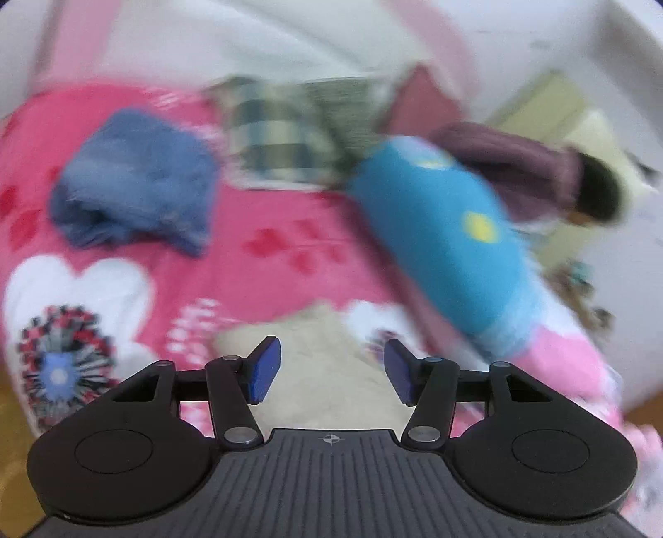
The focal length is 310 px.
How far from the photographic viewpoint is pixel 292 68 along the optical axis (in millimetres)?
597

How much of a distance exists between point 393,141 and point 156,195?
1.210 feet

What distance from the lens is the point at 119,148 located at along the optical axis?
23.7 centimetres

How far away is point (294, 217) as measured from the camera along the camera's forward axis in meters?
0.501

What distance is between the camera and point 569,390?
1.649 ft

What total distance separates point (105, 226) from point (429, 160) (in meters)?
0.460

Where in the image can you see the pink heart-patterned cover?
(257, 199)

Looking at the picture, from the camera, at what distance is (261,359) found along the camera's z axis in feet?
0.377

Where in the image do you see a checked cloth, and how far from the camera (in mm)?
(282, 136), 528 mm

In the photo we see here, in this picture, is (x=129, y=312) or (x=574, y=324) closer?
(x=129, y=312)

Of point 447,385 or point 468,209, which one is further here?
point 468,209

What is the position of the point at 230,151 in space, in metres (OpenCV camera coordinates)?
(-0.163, -0.193, 0.449)

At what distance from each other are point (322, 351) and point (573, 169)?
837 mm

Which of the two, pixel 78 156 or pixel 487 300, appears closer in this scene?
pixel 78 156

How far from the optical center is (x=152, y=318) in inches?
10.02

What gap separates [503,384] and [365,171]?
47.0 centimetres

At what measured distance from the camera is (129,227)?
25.9 centimetres

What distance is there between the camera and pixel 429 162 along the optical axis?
1.525 ft

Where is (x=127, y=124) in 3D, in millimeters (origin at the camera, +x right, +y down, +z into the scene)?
(-222, -160, 253)
